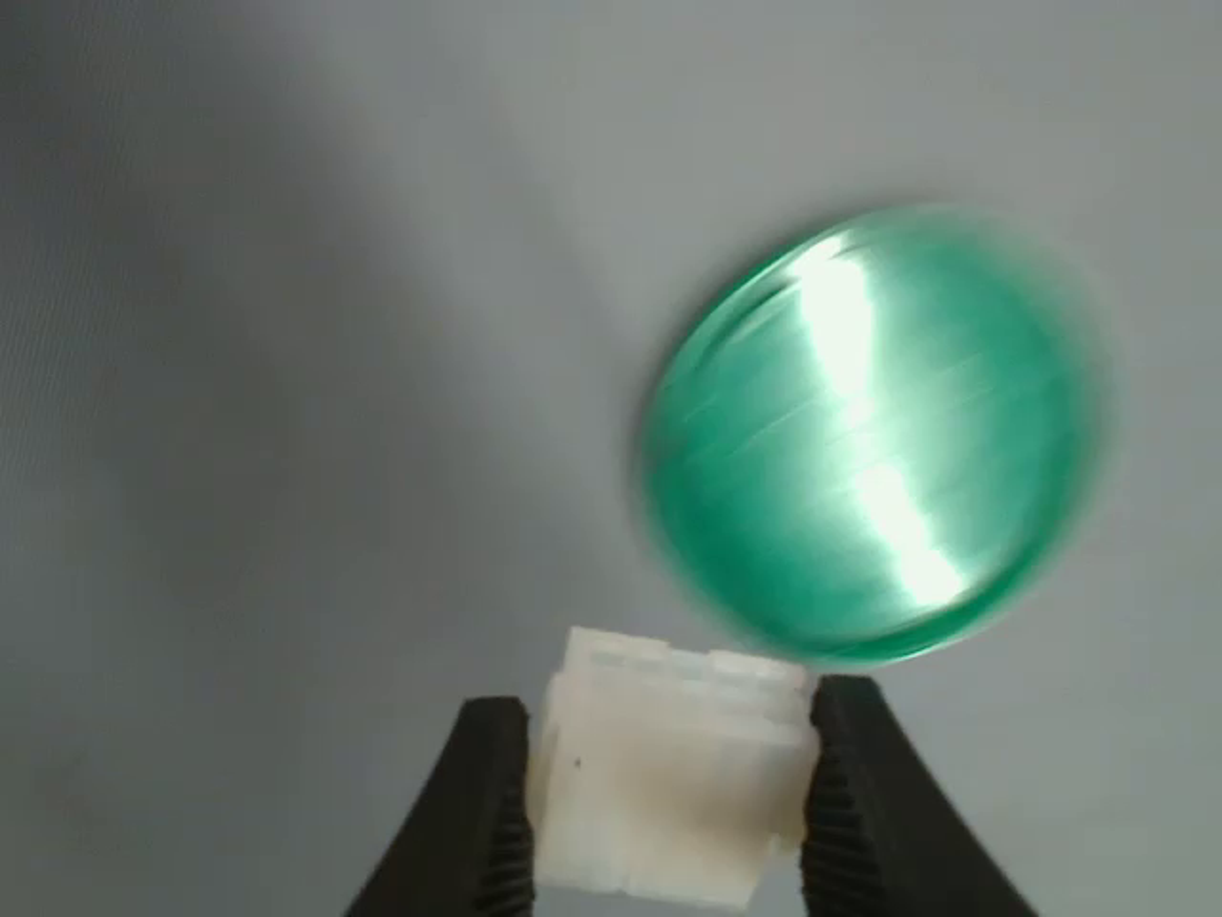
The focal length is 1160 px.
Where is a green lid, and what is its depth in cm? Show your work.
Pixel: (871, 425)
Endpoints: (712, 599), (1041, 270)
Size in the image = sqrt((1041 - 712)**2 + (599 - 270)**2) = 465 px
True size ~ 9.3 cm
Depth = focal length * true size / size in the image = 1160 * 9.3 / 465 = 23.2 cm
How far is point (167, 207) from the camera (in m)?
0.21
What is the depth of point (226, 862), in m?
0.24
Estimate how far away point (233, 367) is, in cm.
21.6
